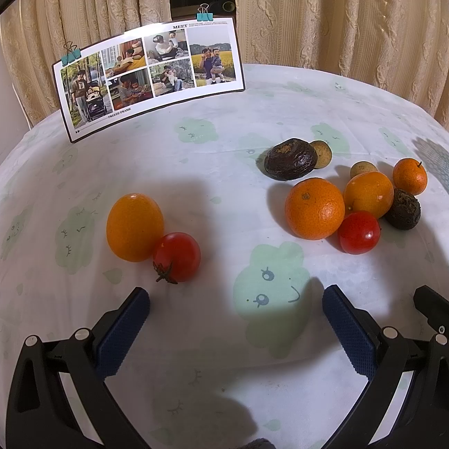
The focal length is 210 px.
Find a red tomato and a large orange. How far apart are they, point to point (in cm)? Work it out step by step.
Red tomato: pixel (177, 255), depth ≈ 10.5 cm
Large orange: pixel (135, 219), depth ≈ 10.7 cm
Gap across the image ≈ 3.1 cm
Depth gap = 10.7 - 10.5 = 0.2 cm
Straight-line distance = √(gap across the image² + depth gap²) = √(3.1² + 0.2²) = 3.1 cm
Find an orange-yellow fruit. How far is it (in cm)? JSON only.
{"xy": [369, 190], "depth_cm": 12.2}
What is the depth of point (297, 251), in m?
0.129
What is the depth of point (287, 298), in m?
0.112
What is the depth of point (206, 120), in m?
0.233
